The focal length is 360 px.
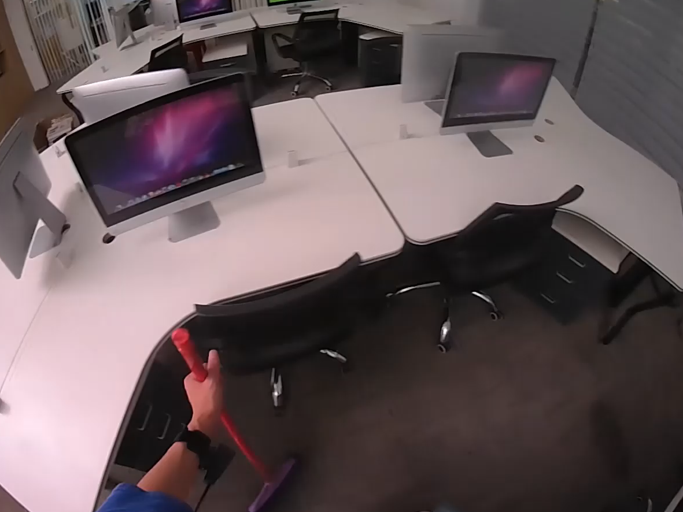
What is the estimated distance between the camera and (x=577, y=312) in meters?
1.471

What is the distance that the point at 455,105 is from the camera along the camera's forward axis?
1135 millimetres

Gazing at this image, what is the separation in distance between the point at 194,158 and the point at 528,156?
126.7 cm

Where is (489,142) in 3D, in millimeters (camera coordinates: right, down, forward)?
(621, -474, 1347)

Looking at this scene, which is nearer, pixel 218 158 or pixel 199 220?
pixel 218 158

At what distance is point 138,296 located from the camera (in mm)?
885

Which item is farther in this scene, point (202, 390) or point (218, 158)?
point (218, 158)

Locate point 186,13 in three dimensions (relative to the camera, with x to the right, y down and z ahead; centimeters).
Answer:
(-147.1, -239.7, 263.7)

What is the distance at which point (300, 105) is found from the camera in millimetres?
1456

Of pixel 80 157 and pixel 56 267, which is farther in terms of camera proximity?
pixel 56 267

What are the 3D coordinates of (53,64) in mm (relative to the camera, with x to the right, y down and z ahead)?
(-5090, -3514, 4103)

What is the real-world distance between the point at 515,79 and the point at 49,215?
1.824 m

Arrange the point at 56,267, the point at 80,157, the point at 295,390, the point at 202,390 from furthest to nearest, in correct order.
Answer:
1. the point at 295,390
2. the point at 56,267
3. the point at 80,157
4. the point at 202,390

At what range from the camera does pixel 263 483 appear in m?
1.017

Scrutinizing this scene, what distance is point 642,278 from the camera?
1.602 metres

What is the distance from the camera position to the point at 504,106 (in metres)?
1.167

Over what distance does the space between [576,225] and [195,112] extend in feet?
4.678

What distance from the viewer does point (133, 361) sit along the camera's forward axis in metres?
0.756

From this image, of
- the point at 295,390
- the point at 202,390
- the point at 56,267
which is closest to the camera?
the point at 202,390

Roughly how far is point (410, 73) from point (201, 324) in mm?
1215

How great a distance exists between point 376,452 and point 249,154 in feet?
4.100

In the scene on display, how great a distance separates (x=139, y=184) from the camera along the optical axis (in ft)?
2.928

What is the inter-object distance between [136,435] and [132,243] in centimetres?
62.7
